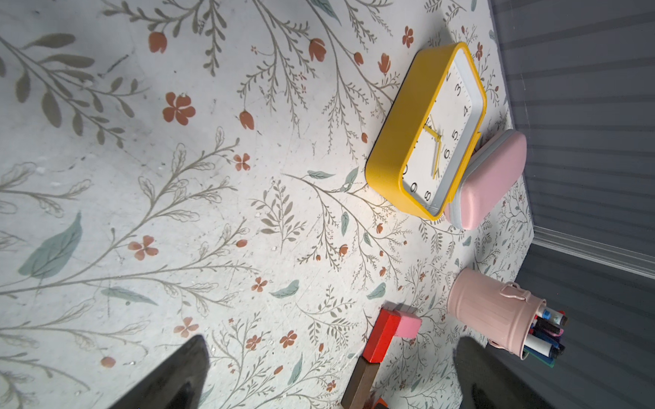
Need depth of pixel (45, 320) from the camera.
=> 13.2 cm.
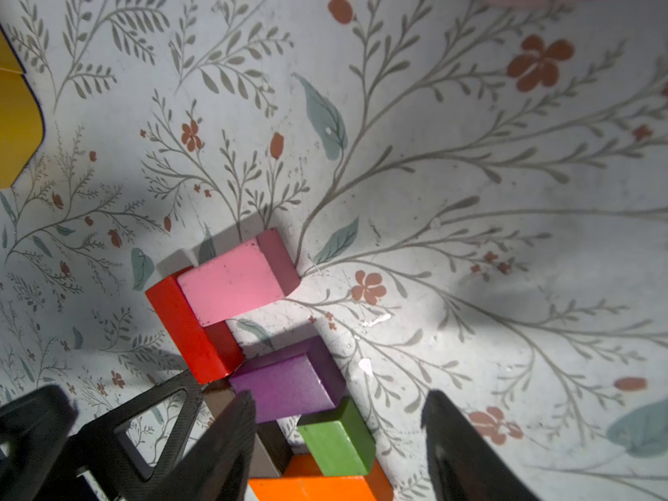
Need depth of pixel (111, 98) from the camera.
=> 15.1 cm.
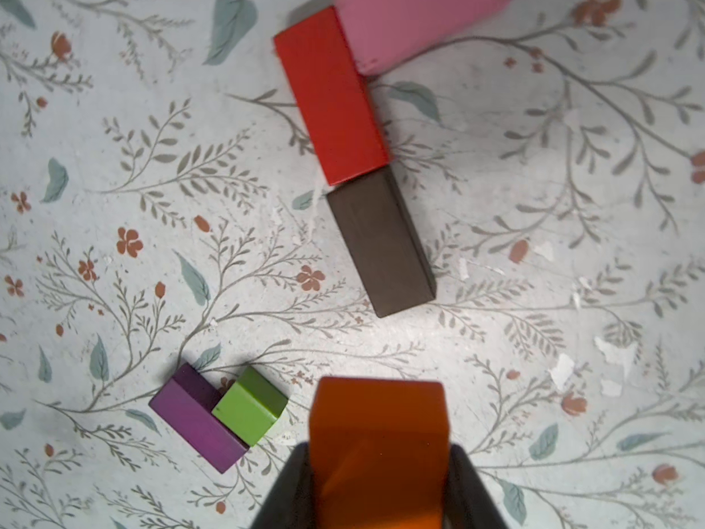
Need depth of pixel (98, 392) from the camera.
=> 26.8 cm.
